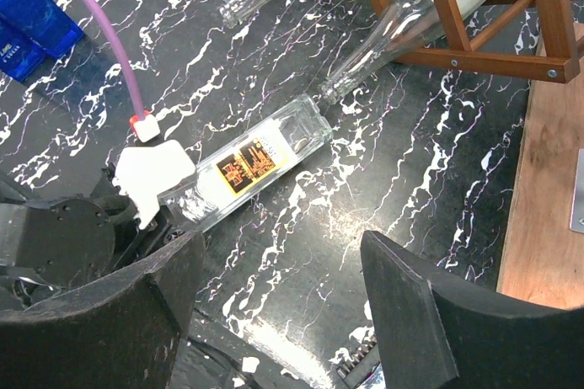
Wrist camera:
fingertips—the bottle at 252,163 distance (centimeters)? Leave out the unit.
31.6

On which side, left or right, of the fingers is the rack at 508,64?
right

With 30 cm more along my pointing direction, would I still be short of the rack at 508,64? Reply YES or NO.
NO

